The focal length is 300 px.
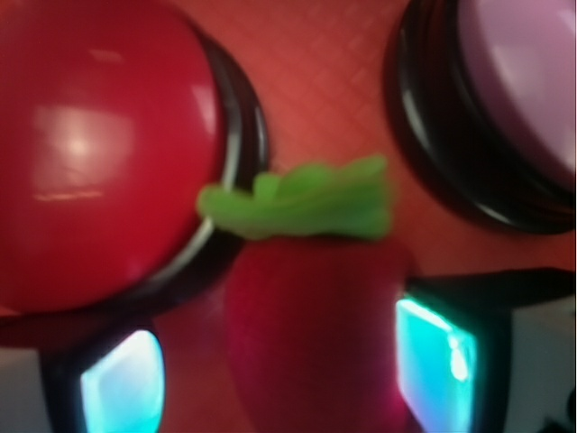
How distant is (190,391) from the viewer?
0.093 meters

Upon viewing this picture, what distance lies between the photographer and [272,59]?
0.325ft

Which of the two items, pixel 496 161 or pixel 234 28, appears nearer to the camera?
pixel 496 161

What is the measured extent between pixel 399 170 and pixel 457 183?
2.0 centimetres

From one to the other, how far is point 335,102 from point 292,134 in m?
0.018

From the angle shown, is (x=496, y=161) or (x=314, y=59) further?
(x=314, y=59)

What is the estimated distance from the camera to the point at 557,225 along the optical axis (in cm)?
8.1

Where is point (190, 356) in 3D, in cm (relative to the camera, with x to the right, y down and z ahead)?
(-2.7, 4.4, 9.4)

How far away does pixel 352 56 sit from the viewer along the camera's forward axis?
0.324ft

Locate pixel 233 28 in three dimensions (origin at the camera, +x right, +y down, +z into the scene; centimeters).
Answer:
(-1.4, -6.7, 10.0)

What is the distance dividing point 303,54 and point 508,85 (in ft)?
0.210

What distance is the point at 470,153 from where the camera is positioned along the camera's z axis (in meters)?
0.071

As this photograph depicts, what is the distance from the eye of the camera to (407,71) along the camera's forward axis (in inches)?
3.12

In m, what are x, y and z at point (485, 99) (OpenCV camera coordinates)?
(0.045, -0.026, 0.060)

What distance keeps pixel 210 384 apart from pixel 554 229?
117mm

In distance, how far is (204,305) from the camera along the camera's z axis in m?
0.095

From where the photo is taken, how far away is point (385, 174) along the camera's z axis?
0.315 feet

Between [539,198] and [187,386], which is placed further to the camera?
[187,386]

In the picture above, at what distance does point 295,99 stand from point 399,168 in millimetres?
41

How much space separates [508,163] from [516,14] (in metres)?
0.033

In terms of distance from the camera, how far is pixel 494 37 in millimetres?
56
